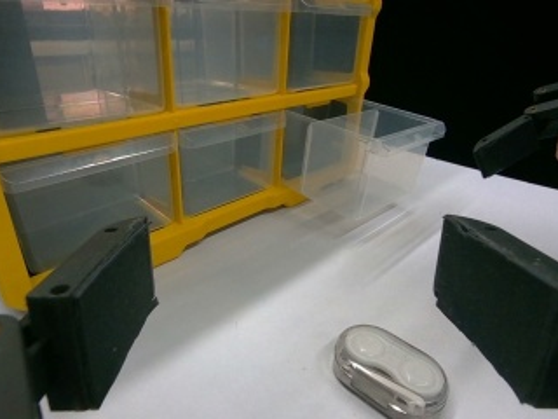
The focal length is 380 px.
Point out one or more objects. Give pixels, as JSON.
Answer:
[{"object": "clear drawer", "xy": [367, 152]}]

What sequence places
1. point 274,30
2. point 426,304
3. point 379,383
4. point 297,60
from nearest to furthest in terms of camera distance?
point 379,383, point 426,304, point 274,30, point 297,60

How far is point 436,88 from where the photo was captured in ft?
2.56

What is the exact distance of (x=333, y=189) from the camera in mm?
349

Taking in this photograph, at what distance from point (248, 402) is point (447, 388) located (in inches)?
4.28

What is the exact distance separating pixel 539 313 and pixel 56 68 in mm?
250

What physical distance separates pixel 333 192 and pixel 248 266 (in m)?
0.10

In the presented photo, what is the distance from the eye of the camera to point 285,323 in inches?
10.30

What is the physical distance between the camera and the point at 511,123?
0.24 meters

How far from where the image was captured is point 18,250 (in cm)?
22.0

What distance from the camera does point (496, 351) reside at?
0.262 ft

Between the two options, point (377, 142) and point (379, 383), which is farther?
point (377, 142)

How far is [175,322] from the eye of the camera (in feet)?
0.83

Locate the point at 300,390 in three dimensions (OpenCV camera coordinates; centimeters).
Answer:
(1.2, 10.3, 21.6)

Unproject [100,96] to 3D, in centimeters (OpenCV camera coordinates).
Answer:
(-11.5, -7.2, 23.9)

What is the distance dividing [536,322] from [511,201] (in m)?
0.46

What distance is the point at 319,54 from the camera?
380 millimetres

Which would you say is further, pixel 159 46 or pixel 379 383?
pixel 159 46
